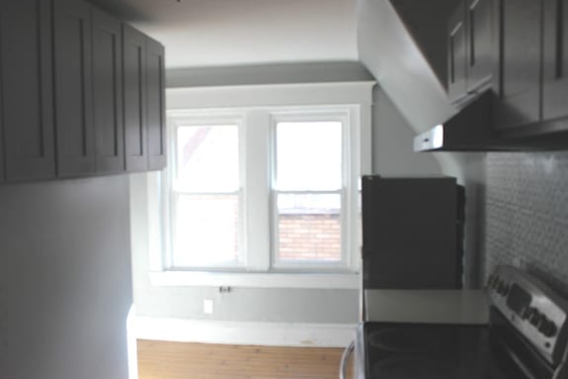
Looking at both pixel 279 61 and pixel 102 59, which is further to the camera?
pixel 279 61

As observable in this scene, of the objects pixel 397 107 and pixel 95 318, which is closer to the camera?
pixel 95 318

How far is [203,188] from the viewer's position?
14.0 feet

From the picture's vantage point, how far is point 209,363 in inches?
148

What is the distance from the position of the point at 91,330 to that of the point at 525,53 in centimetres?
245

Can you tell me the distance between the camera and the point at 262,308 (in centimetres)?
413

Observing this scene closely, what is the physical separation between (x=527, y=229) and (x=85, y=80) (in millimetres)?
1902

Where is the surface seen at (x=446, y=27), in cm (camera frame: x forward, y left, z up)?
(215, -72, 72)

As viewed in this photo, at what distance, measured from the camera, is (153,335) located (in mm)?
4289

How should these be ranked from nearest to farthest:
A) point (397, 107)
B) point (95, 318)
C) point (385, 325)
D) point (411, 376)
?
point (411, 376) < point (385, 325) < point (95, 318) < point (397, 107)

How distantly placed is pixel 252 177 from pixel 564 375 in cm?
310

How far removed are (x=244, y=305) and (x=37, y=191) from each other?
2.35 m

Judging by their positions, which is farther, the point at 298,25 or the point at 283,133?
the point at 283,133

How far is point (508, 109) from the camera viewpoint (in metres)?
1.07

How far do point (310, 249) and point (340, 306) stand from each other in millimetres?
533

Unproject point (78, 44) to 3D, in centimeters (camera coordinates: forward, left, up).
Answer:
(208, 88, 62)

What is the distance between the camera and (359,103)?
12.8 ft

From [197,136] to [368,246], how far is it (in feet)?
7.54

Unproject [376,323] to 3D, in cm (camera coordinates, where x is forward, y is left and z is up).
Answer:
(203, -39, -56)

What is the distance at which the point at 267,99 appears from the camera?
3980 millimetres

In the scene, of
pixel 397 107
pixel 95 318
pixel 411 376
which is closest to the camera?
pixel 411 376

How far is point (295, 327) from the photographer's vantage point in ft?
13.4

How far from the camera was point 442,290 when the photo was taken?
2177mm
